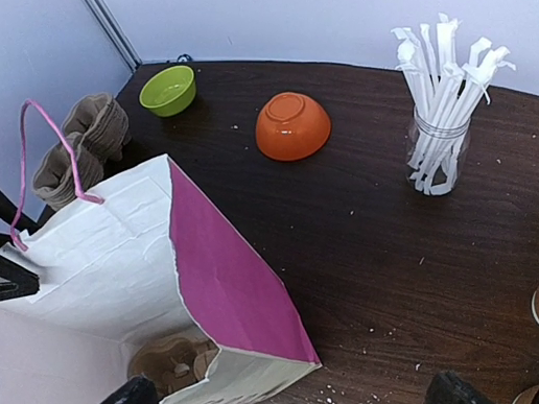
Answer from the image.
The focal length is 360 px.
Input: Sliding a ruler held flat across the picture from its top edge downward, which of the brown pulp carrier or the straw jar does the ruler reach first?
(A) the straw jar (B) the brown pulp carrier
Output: (A) the straw jar
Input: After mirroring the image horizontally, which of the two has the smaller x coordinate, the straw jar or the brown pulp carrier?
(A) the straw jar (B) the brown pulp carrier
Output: (A) the straw jar
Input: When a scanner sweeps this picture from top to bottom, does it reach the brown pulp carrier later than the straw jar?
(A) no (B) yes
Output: (B) yes
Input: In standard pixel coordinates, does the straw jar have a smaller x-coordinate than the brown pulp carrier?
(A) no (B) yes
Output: (A) no
